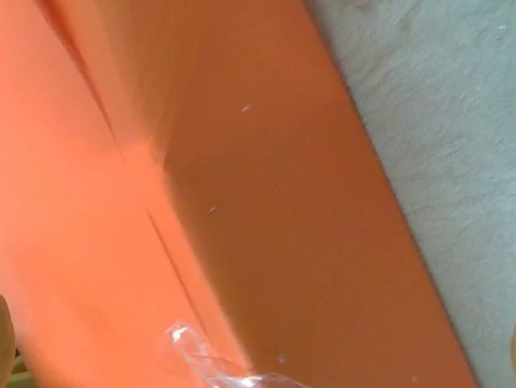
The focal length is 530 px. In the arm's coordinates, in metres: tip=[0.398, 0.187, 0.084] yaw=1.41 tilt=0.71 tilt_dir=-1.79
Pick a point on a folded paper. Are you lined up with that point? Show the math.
Folded paper: pixel (235, 201)
Going straight down, the gripper lands at: (435, 172)
Offset right in the picture ≈ -0.024 m
Offset up in the picture ≈ 0.006 m, ignoring height (the point only appears below the landing spot because of the viewpoint)
Picture right, in the arm's axes = (cos(yaw), sin(yaw)) = (cos(1.41), sin(1.41)) = (0.160, 0.987)
Picture up, in the arm's axes = (-sin(yaw), cos(yaw)) = (-0.987, 0.160)
Move = offset right * picture right + offset up * picture up = -0.024 * (0.160, 0.987) + 0.006 * (-0.987, 0.160) = (-0.010, -0.023) m
Target = tip + move = (0.398, 0.187) + (-0.010, -0.023) = (0.388, 0.164) m
Length of the move = sqrt((-0.010)^2 + (-0.023)^2) = 0.025 m
Lined up (within 0.02 m)? 0.025 >= 0.02, so no
